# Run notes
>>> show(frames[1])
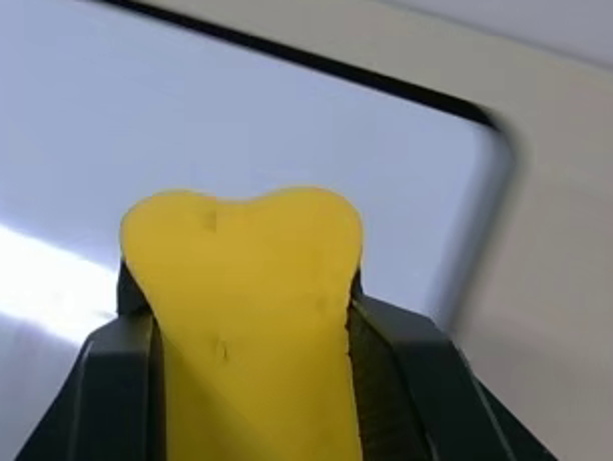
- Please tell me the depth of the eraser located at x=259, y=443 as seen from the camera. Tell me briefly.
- The camera is 9.0 centimeters from the eraser located at x=259, y=443.
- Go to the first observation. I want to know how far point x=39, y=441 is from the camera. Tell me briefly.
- Maybe 6.8 centimeters.
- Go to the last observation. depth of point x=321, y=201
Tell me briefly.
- I'd estimate 11.2 centimeters.
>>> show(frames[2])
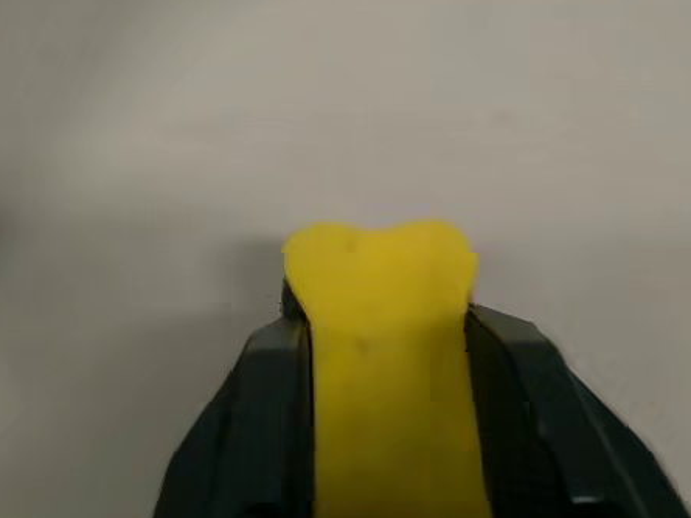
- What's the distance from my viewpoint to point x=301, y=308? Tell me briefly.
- It's 9.6 centimeters away.
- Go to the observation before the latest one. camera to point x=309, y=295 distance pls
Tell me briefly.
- It's roughly 10.1 centimeters from the lens.
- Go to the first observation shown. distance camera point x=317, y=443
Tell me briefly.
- Point x=317, y=443 sits about 9.1 centimeters away.
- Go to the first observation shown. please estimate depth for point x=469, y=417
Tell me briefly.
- Close to 7.3 centimeters.
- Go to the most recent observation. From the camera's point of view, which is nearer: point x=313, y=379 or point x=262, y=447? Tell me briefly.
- The nearer one is point x=262, y=447.
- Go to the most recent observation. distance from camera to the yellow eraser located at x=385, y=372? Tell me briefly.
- Estimated at 9.0 centimeters.
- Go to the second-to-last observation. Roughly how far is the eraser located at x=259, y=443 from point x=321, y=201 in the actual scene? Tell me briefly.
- roughly 3.6 centimeters
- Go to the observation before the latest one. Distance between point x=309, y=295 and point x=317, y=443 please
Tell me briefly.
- ~1.9 centimeters
